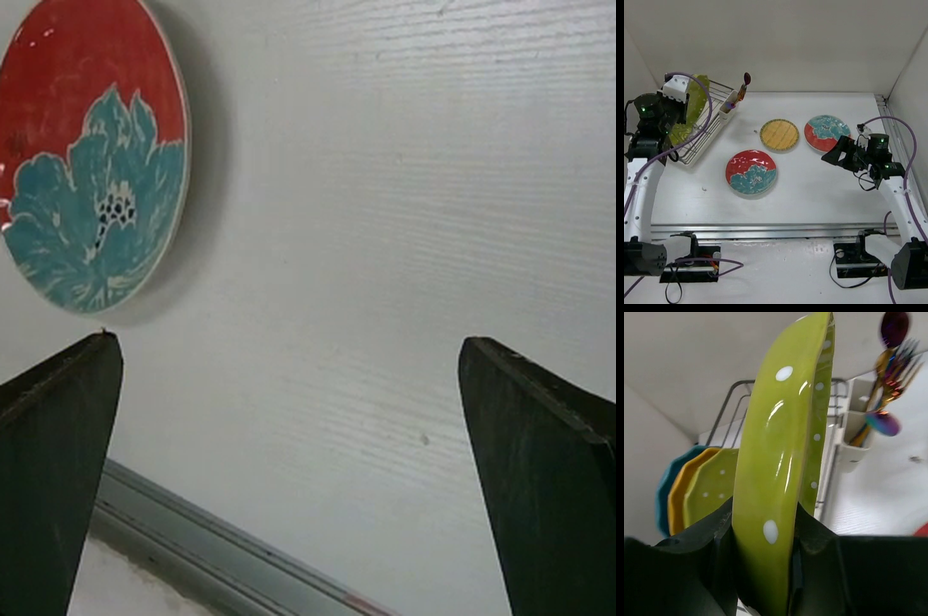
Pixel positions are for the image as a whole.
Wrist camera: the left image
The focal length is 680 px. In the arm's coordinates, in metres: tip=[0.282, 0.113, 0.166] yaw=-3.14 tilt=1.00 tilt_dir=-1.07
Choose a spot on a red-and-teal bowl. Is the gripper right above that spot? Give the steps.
Red-and-teal bowl: pixel (88, 146)
Spot straight below the gripper: (529, 293)
Gap right in the image ≈ -0.284 m
Gap up in the image ≈ 0.084 m
Image right, in the arm's axes = (cos(yaw), sin(yaw)) = (cos(-3.14), sin(-3.14)) = (-1.000, -0.002)
Image up, in the arm's axes = (-sin(yaw), cos(yaw)) = (0.002, -1.000)
Move = gap right × image right + gap up × image up = -0.284 × (-1.000, -0.002) + 0.084 × (0.002, -1.000) = (0.284, -0.083) m
Goal = tip + move = (0.282, 0.113) + (0.284, -0.083) = (0.566, 0.030) m
Length of the move = √(0.284² + (-0.083)²) = 0.296 m
Lined up (within 0.02 m)? 0.296 ≥ 0.02, so no
